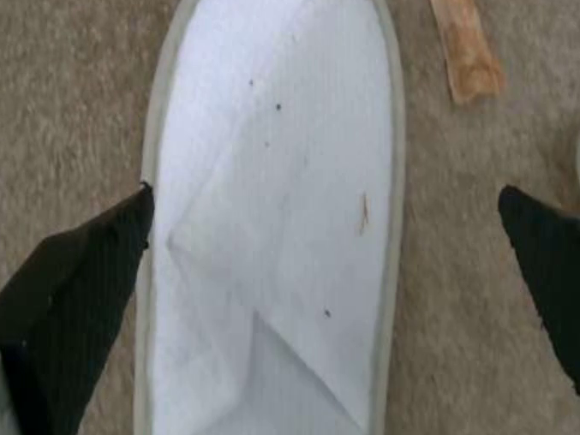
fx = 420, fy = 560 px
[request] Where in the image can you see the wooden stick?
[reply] 452,7
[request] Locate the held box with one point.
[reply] No held box in view, so I can't say.
